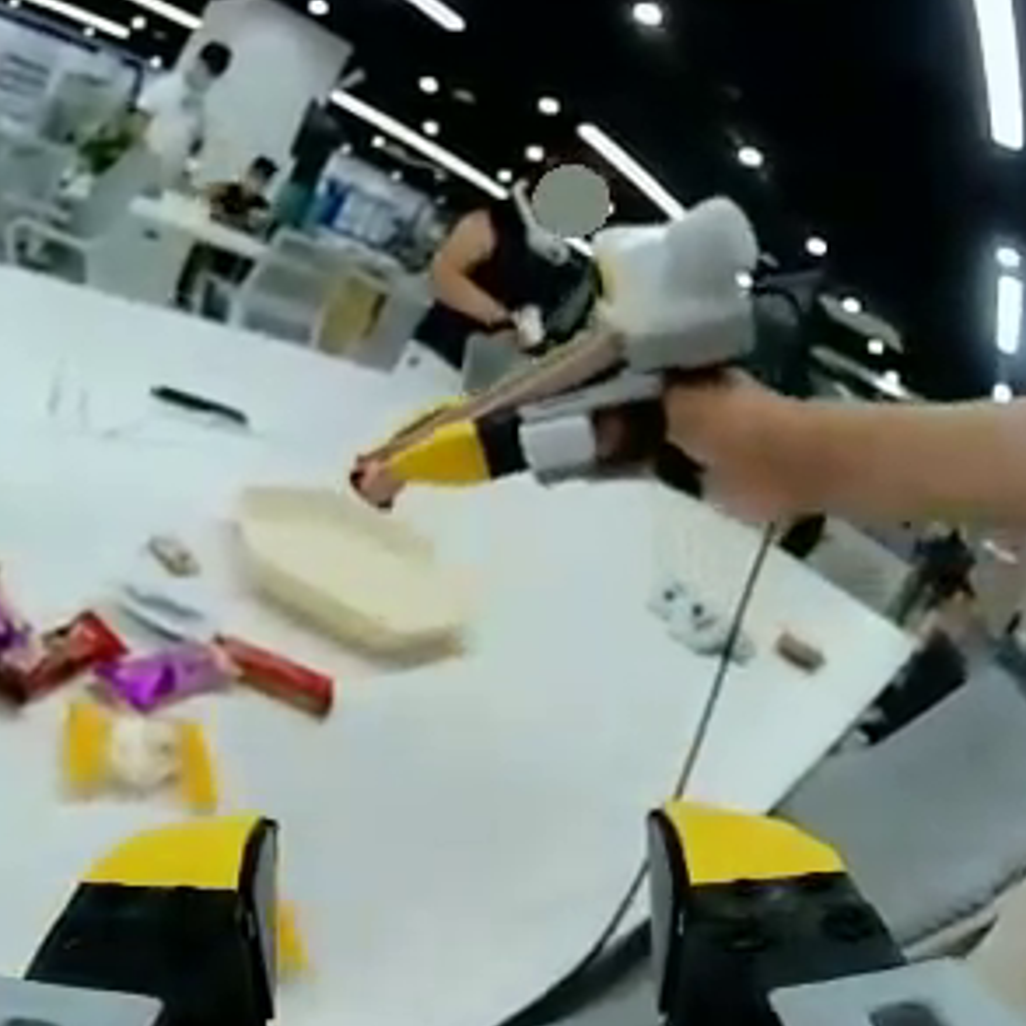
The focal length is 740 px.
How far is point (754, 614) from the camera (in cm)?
110.3
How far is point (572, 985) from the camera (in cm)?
28.4
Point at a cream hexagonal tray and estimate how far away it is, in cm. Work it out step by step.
Position in the image: (351, 572)
Edge pixels: (236, 513), (465, 627)
Span in pixels = √((465 - 236)² + (627 - 513)²) = 256 px
Physical span ≈ 20.3 cm
Distance from the camera = focal length · physical span / span in pixels = 740 · 20.3 / 256 = 58.7 cm
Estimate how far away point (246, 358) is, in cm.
115.2
